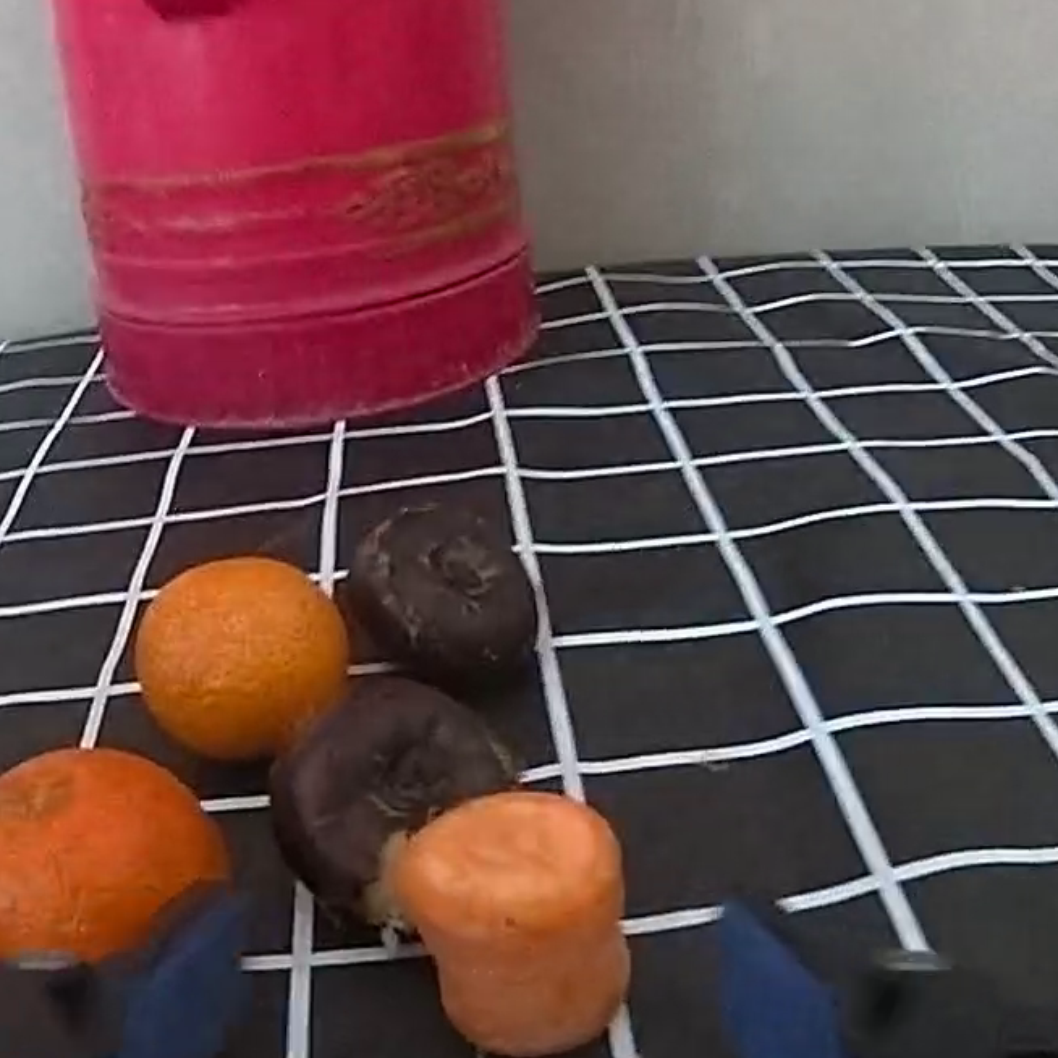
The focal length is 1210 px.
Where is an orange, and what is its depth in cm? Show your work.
Position in the image: (236, 652)
Opposite edges: (164, 730), (312, 581)
Apparent size = √((312 - 164)² + (730 - 581)²) = 210 px
True size ≈ 3.6 cm
Depth = focal length × true size / apparent size = 1210 × 3.6 / 210 = 20.7 cm
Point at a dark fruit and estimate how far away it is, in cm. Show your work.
Position in the image: (398, 754)
Opposite edges: (305, 882), (455, 702)
Apparent size = √((455 - 305)² + (882 - 702)²) = 234 px
True size ≈ 3.6 cm
Depth = focal length × true size / apparent size = 1210 × 3.6 / 234 = 18.6 cm
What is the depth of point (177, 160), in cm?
30.9
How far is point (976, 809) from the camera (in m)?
0.19
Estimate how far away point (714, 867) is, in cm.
18.4
